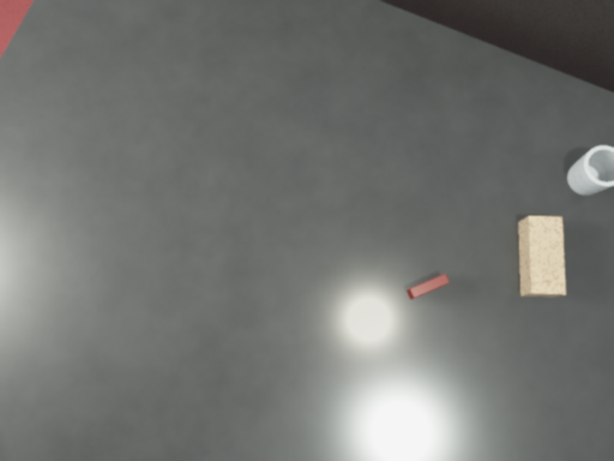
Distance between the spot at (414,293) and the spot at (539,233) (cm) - 18 centimeters
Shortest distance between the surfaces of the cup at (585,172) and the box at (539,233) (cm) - 6 centimeters
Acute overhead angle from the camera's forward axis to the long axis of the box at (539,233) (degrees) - 6°
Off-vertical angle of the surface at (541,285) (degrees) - 90°
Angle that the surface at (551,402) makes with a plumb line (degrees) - 90°
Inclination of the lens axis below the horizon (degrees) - 79°
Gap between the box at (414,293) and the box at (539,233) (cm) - 10 centimeters
